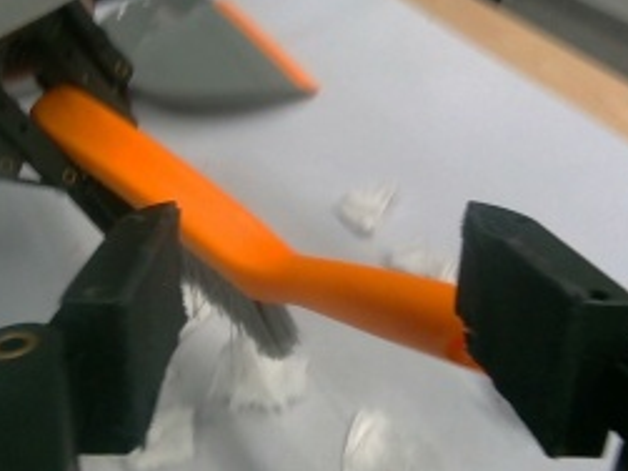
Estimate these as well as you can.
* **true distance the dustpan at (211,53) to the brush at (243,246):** 352 mm
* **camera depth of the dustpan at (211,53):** 470 mm
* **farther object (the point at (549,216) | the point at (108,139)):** The point at (549,216)
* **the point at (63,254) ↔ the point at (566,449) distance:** 318 mm
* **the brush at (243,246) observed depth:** 167 mm
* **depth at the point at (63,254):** 331 mm
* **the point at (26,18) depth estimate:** 137 mm
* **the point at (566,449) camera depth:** 78 mm
